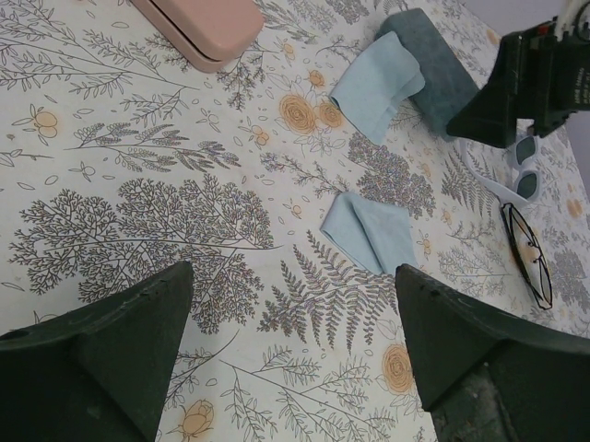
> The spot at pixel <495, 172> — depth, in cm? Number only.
51.9
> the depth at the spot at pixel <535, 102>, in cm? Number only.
32.5
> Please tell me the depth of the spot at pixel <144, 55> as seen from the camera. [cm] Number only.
25.3
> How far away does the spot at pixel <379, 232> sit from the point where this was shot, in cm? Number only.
33.2
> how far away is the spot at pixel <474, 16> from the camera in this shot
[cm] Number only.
66.5
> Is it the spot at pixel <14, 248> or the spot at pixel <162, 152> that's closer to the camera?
spot at pixel <14, 248>
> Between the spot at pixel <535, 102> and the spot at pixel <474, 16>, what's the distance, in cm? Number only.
45.4
